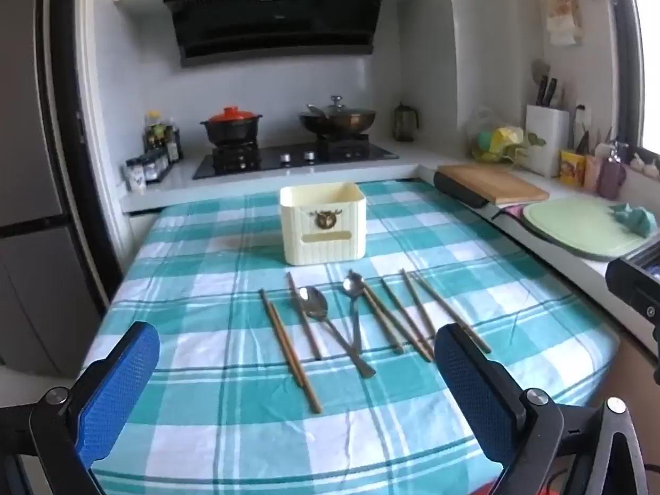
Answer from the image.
If the photo were rotated 180 degrees, which side would the teal checked cloth at [222, 440] end up on, left or right?
right
Which side should I shove the teal checked cloth at [222, 440] from, right or left, so it slides out of the frame across the more distant side edge?
left
Which way should the camera pan to push the fridge at [23, 269] further from the centre of the view, left or right?
right
Were the fridge at [23, 269] exchanged with an item placed at the very middle of the picture, in which direction, left or right, would the fridge at [23, 269] be carried?
right
